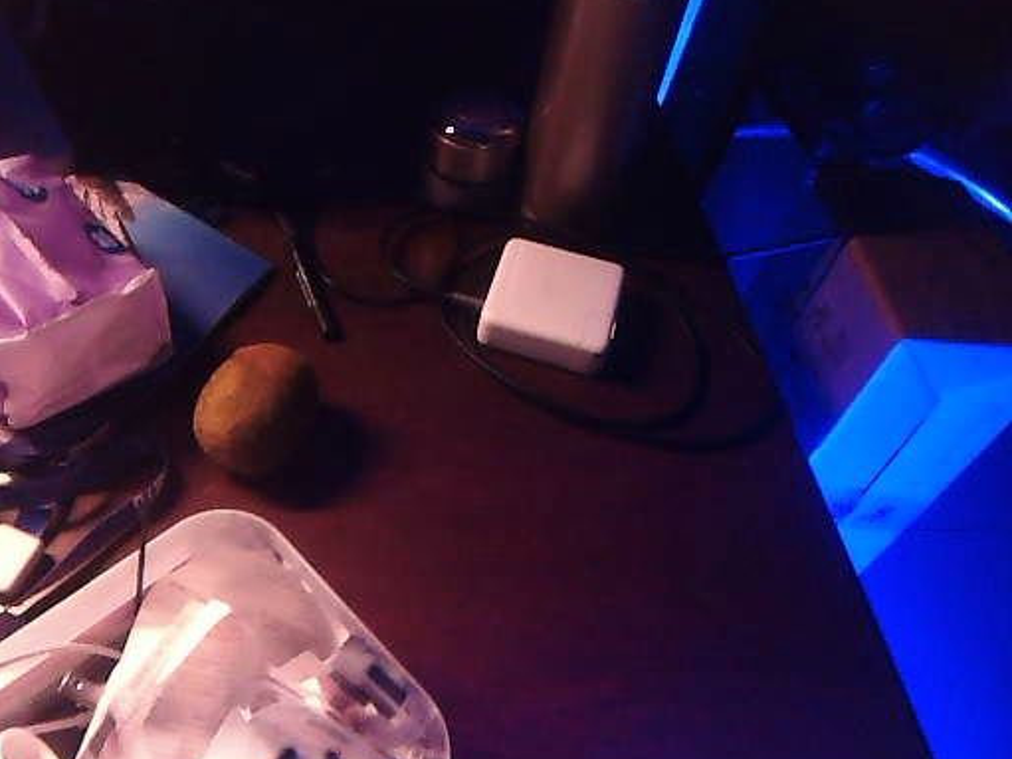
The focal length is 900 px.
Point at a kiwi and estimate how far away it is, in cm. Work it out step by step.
Location: (254, 409)
Opposite edges: (220, 469), (298, 352)
Size in pixels = sqrt((298 - 220)**2 + (469 - 352)**2) = 141 px
Real size ~ 7.3 cm
Distance = focal length * real size / size in pixels = 900 * 7.3 / 141 = 46.6 cm
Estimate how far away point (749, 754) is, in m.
0.416
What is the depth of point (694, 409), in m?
0.539
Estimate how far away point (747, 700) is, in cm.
43.2
